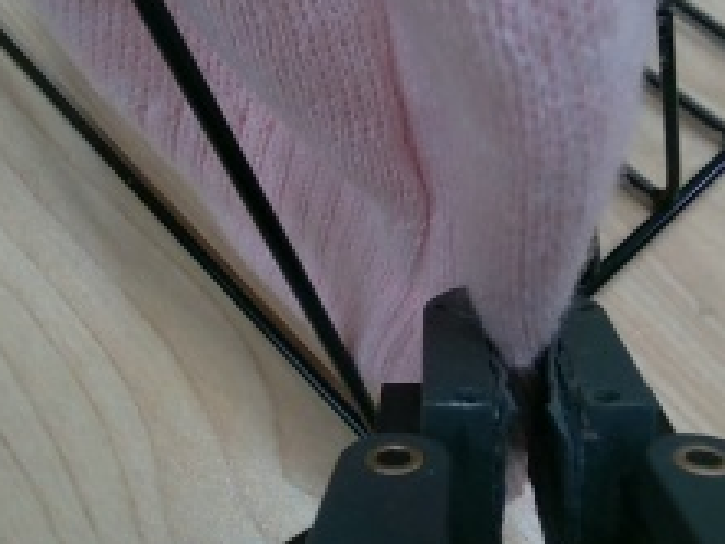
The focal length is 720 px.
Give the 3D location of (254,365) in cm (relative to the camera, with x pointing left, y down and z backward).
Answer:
(2.3, 2.1, -16.0)

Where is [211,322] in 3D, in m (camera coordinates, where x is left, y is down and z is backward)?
(0.033, 0.012, -0.166)

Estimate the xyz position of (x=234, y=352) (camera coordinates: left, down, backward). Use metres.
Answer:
(0.028, 0.018, -0.162)

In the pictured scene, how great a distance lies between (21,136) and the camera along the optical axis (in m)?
0.20

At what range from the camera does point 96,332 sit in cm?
16.6

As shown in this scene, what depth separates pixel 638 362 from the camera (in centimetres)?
15.5

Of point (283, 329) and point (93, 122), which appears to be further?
point (93, 122)

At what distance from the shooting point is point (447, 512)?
2.35 inches

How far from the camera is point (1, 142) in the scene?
0.19 meters

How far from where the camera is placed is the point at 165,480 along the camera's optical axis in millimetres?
149

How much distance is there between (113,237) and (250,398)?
0.178ft

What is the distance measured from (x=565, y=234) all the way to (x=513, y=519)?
0.09 meters

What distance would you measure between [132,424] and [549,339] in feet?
0.34

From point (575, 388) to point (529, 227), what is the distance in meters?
0.02

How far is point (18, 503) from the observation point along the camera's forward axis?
14.8cm

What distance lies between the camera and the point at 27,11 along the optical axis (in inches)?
8.56

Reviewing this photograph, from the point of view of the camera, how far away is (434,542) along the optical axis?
5.6 cm

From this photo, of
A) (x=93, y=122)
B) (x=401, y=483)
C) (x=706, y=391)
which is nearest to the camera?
(x=401, y=483)

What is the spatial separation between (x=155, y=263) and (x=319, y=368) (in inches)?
1.89

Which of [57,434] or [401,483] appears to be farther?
[57,434]

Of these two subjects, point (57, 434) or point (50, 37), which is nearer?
point (57, 434)

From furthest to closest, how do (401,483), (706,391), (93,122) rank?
(93,122) > (706,391) > (401,483)

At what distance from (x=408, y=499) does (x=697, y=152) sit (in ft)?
0.51
